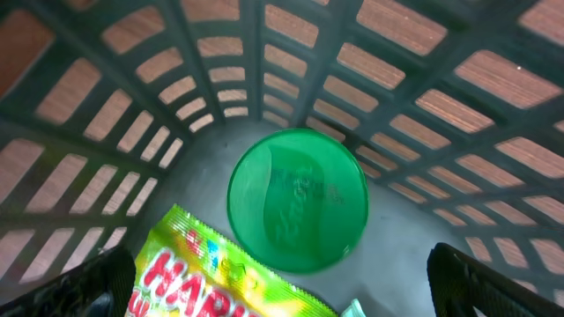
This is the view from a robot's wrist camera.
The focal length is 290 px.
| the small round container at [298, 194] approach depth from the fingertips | 40 mm |
